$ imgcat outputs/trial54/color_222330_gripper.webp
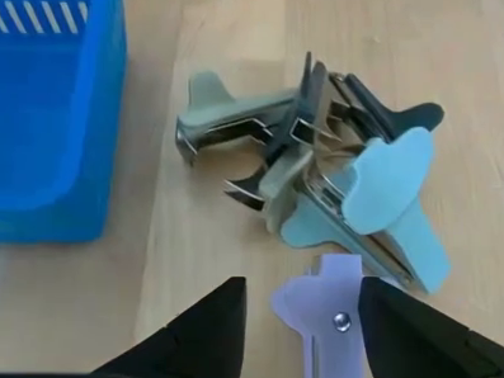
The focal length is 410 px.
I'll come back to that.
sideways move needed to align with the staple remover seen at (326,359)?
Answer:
0.6cm to the right.
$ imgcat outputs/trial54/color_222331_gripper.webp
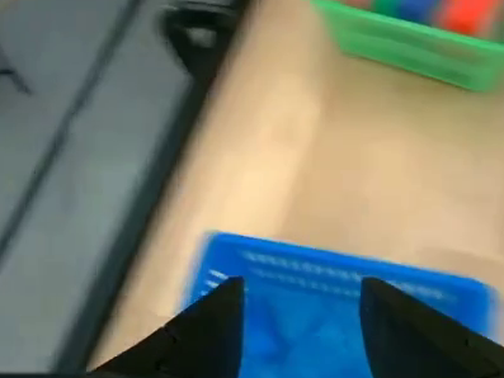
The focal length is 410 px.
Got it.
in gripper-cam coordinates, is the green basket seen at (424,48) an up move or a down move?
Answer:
Up.
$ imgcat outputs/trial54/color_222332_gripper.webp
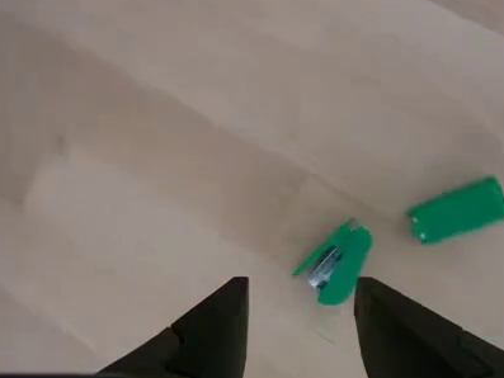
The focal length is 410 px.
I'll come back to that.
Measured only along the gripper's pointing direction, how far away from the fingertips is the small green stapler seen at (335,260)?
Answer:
8.0cm.
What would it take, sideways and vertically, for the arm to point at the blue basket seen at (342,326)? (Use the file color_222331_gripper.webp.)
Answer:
3.8cm to the right, 9.0cm down.
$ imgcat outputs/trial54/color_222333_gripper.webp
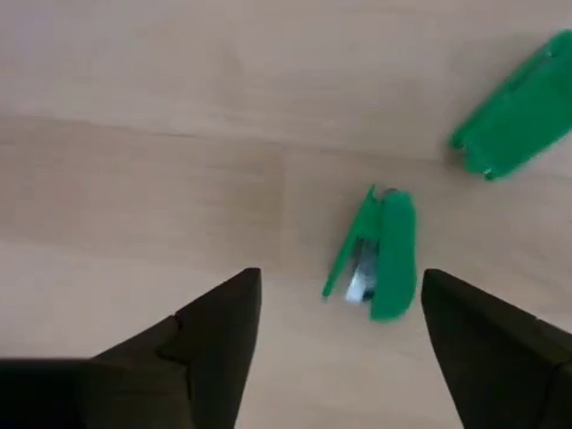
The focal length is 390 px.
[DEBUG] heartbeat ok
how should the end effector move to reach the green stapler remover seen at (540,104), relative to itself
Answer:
5.3cm to the right, 4.9cm up, 1.1cm forward.
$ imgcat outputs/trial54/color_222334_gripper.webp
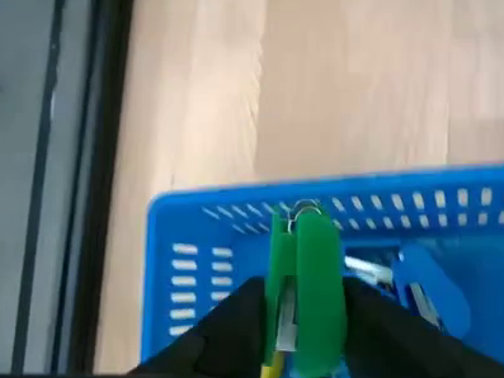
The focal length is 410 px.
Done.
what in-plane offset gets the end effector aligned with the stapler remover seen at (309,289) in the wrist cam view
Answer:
0.0cm to the right, 1.0cm up.
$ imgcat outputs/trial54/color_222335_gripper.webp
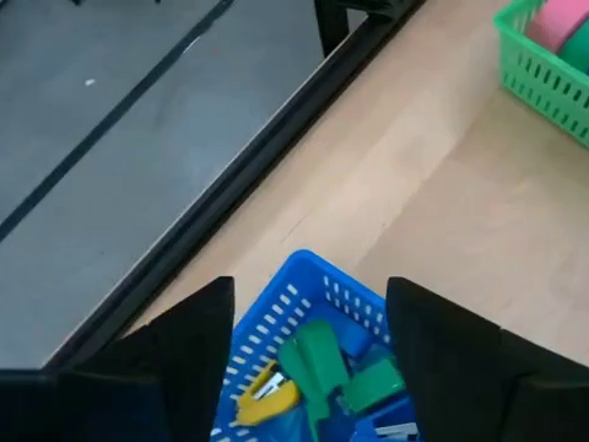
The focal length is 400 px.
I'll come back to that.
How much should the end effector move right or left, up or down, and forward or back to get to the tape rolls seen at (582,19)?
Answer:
17.0cm to the right, 9.0cm up, 16.0cm forward.
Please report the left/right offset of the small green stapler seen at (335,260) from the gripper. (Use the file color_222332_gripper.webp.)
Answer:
2.4cm to the right.
